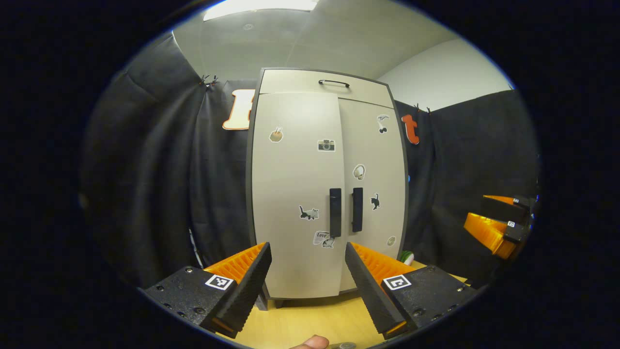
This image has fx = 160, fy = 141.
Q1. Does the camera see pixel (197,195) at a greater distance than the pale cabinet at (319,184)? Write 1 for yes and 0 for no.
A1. 1

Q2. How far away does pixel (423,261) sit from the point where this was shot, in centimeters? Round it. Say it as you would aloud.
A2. ninety-one centimetres

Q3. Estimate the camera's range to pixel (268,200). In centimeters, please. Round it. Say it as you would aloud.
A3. thirty-two centimetres

